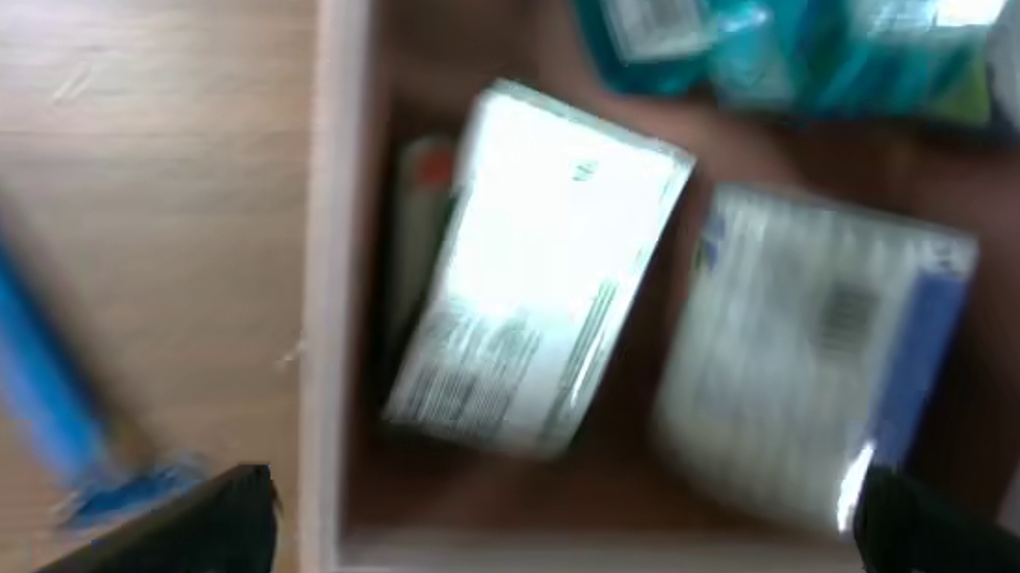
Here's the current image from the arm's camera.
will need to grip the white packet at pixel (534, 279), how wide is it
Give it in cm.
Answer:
5.0 cm.
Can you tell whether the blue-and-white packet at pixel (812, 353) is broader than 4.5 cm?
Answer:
Yes.
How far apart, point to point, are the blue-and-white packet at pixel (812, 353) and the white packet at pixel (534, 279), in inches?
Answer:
3.1 in.
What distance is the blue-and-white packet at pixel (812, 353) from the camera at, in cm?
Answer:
16.6 cm.
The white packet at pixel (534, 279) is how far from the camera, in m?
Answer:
0.152 m.
